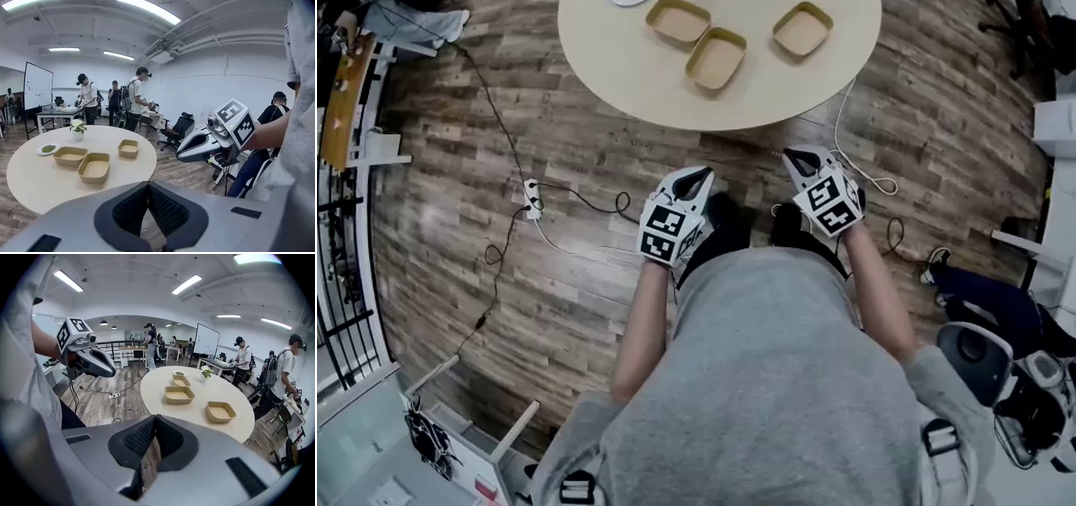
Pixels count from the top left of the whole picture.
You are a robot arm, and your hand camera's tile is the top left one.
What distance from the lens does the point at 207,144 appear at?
0.20 metres

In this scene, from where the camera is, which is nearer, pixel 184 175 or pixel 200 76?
pixel 184 175

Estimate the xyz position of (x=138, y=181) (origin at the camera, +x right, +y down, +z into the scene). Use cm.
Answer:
(-7.8, 23.1, 34.5)

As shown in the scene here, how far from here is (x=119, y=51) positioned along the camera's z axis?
3244mm

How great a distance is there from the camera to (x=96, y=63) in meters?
3.42

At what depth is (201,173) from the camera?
5.633ft

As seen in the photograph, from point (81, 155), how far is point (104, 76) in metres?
4.73

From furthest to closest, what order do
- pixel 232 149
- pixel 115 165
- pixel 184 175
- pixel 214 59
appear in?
pixel 214 59 > pixel 184 175 > pixel 115 165 > pixel 232 149

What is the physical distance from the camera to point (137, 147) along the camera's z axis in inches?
24.32

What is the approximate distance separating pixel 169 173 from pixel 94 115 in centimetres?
229.0

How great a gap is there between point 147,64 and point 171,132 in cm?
412.6

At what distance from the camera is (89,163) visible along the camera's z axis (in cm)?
35.6

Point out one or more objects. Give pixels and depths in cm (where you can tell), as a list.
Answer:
- small potted plant [77, 129]: 52.0 cm
- containers [95, 168]: 33.9 cm
- plate [48, 149]
- whiteboard [38, 87]
- table [29, 186]

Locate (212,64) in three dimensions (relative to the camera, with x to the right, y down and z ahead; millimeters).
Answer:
(1467, -1634, 2108)

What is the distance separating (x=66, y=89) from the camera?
9.678 ft

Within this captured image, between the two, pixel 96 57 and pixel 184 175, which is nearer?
pixel 184 175

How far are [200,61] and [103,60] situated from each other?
13.483 feet

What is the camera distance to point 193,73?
2641 millimetres
